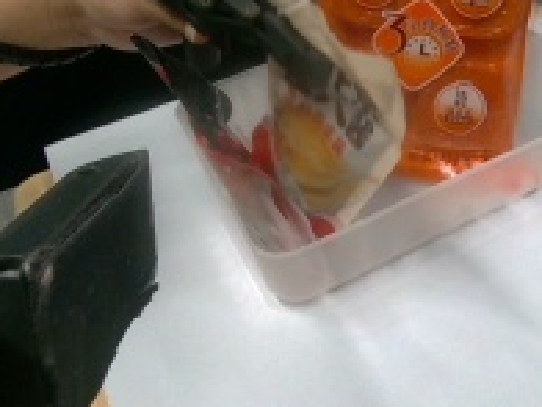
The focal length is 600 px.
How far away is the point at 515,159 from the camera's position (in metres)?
0.357

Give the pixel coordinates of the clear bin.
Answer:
(457,203)

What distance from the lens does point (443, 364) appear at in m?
0.316

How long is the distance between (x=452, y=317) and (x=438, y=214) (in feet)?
0.207

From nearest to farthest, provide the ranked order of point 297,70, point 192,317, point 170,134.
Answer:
point 297,70 < point 192,317 < point 170,134

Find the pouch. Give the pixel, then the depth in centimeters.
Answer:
[338, 123], 27.9 centimeters

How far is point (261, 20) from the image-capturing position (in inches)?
11.25

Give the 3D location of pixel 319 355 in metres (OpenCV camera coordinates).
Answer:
(0.028, 0.084, 0.338)

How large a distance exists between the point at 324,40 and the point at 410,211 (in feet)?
0.415

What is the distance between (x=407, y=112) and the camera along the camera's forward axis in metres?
0.411

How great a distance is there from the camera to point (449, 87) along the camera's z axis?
15.63 inches

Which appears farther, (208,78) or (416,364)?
(208,78)

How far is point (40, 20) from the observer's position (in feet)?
1.233

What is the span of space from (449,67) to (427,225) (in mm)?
111

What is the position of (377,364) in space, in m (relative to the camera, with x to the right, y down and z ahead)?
(0.058, 0.086, 0.325)

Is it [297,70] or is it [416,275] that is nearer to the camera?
[297,70]

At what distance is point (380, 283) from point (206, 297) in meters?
0.110

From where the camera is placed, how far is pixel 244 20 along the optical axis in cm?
28.5

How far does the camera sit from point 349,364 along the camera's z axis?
329mm
